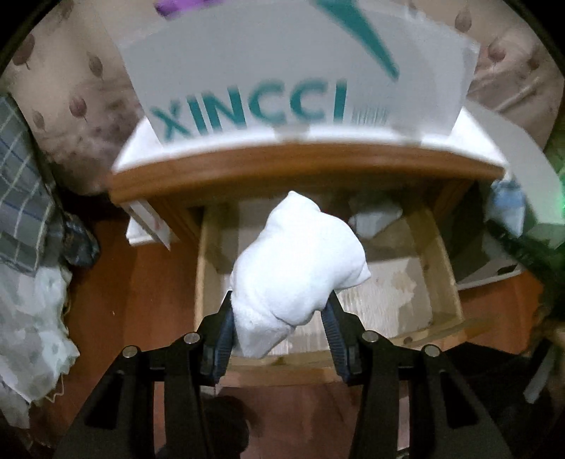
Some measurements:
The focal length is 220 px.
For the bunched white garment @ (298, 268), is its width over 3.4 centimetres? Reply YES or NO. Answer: YES
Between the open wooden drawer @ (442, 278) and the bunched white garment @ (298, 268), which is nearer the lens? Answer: I'd say the bunched white garment.
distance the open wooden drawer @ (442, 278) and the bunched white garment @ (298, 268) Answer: Around 28.5 centimetres, point to point.
